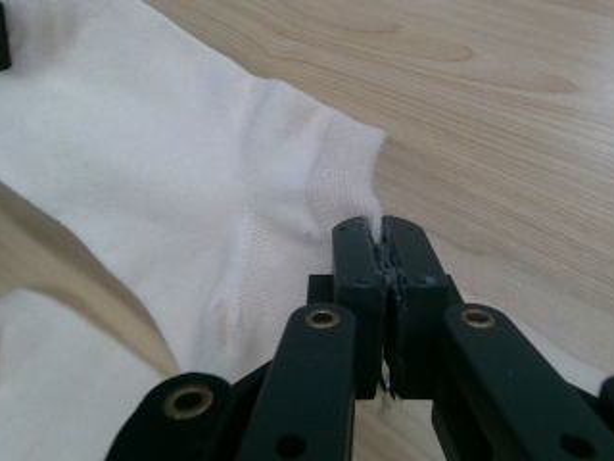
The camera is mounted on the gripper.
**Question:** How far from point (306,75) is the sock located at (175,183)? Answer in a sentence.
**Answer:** Taking depth into account, the sock located at (175,183) and point (306,75) are 11.2cm apart.

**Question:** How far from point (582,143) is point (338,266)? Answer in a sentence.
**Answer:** Taking depth into account, point (338,266) and point (582,143) are 13.9cm apart.

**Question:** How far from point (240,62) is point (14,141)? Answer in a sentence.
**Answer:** Taking depth into account, point (14,141) and point (240,62) are 11.4cm apart.

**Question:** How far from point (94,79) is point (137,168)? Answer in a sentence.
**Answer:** Taking depth into account, point (137,168) and point (94,79) are 4.8cm apart.

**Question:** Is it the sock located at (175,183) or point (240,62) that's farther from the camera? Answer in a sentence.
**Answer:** Between the sock located at (175,183) and point (240,62), the greater distance from the camera belongs to point (240,62).

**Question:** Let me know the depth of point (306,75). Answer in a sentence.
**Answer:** From where the picture was taken, point (306,75) is about 20.9cm away.

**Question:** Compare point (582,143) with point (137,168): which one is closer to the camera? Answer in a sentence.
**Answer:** In the depth comparison of point (582,143) and point (137,168), the closer one is point (137,168).

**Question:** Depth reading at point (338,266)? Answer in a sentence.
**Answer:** The distance from the camera to point (338,266) is 8.5cm.

